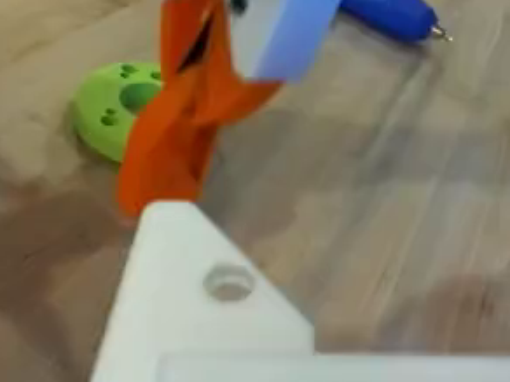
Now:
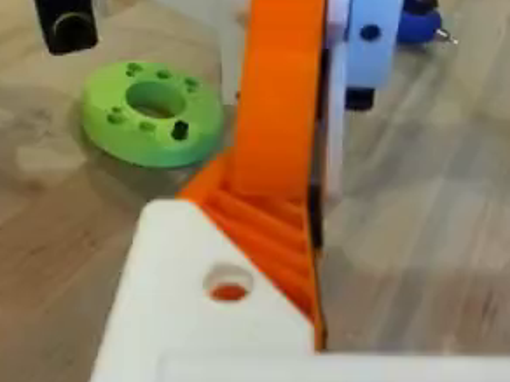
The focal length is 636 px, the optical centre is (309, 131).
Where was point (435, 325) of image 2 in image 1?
[433, 323]
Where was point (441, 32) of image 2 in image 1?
[435, 29]
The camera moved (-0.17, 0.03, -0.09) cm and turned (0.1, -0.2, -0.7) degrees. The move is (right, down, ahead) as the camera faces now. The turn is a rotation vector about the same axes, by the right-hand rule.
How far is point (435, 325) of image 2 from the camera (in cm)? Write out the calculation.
Same point in image 1: (433, 323)
Lens distortion: small
With the camera's turn undone = (433, 323) rotated by (-0.1, 0.2, 0.7) degrees = (433, 326)
Parallax in x = 433 − 435 = -2 px, too small to triangulate
Depth ≈ 36.0 cm
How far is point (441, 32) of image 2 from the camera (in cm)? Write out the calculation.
Same point in image 1: (435, 29)
Lens distortion: small
With the camera's turn undone = (435, 29) rotated by (-0.1, 0.2, 0.7) degrees = (439, 32)
Parallax in x = 439 − 441 = -2 px, too small to triangulate
Depth ≈ 65.0 cm
